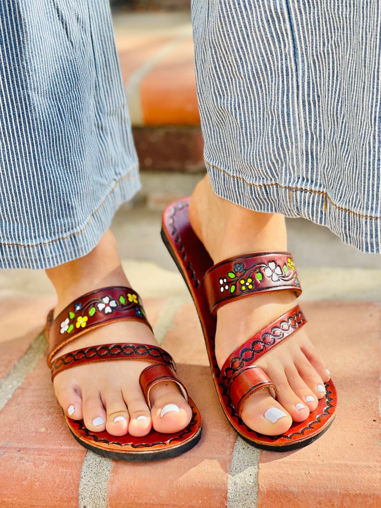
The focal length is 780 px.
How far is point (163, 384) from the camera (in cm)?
56.5
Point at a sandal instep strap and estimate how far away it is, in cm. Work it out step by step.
Position in the image: (112, 355)
Opposite edges: (52, 360), (168, 353)
Span in pixels = √((168 − 52)² + (360 − 353)²) = 116 px
Actual span ≈ 8.7 cm
Depth = focal length × actual span ÷ span in pixels = 780 × 8.7 ÷ 116 = 58.5 cm
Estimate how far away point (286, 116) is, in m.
0.51
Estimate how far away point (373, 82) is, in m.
0.47
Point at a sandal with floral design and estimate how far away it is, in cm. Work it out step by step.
Position in the image: (247, 354)
Opposite edges: (184, 200), (300, 446)
Span in pixels = √((300 − 184)² + (446 − 200)²) = 272 px
Actual span ≈ 20.0 cm
Depth = focal length × actual span ÷ span in pixels = 780 × 20.0 ÷ 272 = 57.4 cm
